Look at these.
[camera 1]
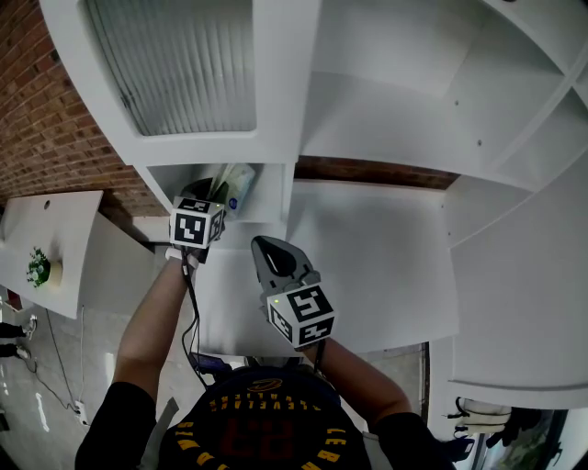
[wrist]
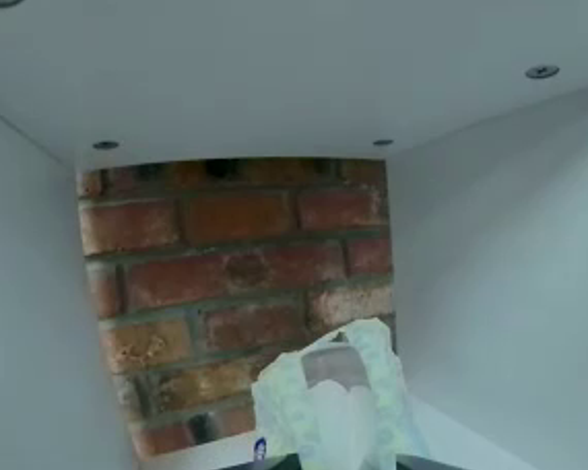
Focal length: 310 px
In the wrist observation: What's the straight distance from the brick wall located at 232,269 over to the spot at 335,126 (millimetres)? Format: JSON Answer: {"result_mm": 192}
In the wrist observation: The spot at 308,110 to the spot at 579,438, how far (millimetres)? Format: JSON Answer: {"result_mm": 242}
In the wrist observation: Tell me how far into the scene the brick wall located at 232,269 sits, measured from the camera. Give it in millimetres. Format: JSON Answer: {"result_mm": 333}
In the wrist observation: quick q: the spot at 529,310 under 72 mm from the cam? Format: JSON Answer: {"result": false}
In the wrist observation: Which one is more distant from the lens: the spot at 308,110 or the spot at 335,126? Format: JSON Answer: {"result": "spot at 335,126"}
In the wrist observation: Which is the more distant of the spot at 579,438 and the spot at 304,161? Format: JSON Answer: {"result": "spot at 304,161"}
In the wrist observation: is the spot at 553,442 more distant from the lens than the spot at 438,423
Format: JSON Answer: {"result": false}
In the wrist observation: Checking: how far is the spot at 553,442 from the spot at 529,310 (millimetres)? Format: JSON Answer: {"result_mm": 86}
